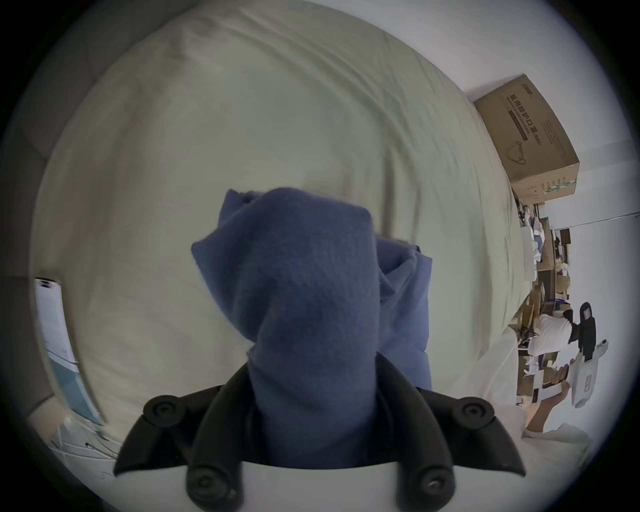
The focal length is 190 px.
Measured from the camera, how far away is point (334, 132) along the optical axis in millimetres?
175

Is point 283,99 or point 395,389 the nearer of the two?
point 395,389

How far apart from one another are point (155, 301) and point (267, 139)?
0.165 m

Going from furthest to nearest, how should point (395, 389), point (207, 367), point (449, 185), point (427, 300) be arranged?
point (449, 185)
point (427, 300)
point (207, 367)
point (395, 389)

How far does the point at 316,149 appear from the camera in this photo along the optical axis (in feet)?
0.542

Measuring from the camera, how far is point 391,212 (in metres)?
0.193

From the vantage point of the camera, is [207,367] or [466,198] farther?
[466,198]

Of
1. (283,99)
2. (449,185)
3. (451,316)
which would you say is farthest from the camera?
(449,185)

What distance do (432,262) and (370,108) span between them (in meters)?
0.224

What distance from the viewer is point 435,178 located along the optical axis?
24.0 cm

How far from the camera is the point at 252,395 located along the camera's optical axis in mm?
60

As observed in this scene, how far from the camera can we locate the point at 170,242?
114 mm

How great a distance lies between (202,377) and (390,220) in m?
0.229

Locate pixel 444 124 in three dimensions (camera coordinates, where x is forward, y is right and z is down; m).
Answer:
(0.301, 0.284, -0.302)

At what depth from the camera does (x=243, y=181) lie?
0.138 m

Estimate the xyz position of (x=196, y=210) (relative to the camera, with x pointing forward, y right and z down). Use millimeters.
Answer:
(123, -95, -35)

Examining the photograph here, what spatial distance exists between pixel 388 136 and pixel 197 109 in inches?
8.93

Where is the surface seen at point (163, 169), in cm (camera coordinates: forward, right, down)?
(11.1, -13.2, -7.3)

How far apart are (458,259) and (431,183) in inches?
4.82

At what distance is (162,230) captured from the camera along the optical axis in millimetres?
111

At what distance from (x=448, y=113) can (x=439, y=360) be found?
57.7 cm

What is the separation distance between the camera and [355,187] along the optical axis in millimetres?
178

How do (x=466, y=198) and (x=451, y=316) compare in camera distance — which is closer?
(x=451, y=316)
